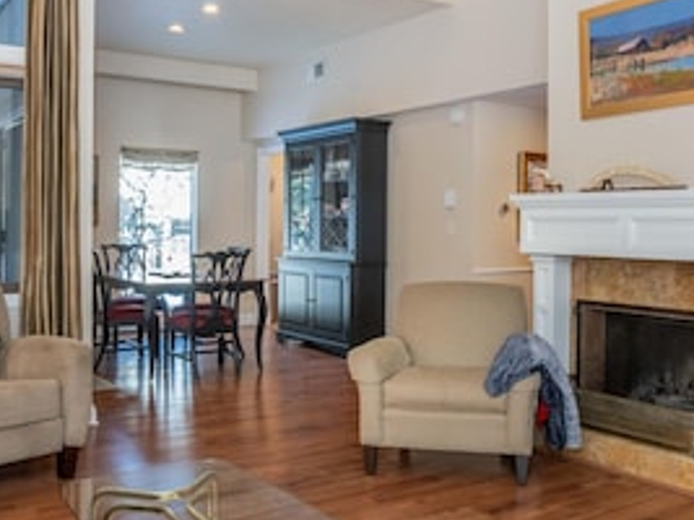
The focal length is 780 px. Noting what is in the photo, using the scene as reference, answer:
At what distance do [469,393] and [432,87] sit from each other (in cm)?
351

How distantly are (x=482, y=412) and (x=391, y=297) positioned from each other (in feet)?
11.9

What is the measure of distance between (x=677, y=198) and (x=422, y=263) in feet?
10.9

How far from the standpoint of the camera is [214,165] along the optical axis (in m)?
8.82

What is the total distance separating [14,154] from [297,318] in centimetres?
359

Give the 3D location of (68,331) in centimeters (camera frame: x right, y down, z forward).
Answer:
(-162, 41, 457)

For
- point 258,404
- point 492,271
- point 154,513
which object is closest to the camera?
point 154,513

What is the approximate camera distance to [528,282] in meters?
6.70

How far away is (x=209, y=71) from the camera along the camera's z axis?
27.9 feet

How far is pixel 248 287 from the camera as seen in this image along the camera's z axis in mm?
6446

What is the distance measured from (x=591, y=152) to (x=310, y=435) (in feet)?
7.57

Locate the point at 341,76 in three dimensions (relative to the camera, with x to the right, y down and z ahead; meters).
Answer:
(-0.05, -1.80, 7.52)

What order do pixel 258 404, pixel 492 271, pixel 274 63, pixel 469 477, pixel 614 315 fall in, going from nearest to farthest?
1. pixel 469 477
2. pixel 614 315
3. pixel 258 404
4. pixel 492 271
5. pixel 274 63

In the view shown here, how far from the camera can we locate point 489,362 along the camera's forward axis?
4.04 m

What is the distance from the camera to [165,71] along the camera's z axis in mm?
8223

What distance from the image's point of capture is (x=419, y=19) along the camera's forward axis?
658 centimetres

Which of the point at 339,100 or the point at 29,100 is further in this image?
the point at 339,100

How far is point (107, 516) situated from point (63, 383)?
1.49 m

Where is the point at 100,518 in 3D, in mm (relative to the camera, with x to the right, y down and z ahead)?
(-732, 763, 2352)

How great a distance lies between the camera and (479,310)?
4100mm

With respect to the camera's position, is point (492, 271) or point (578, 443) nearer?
point (578, 443)

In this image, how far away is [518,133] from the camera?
6.51 m
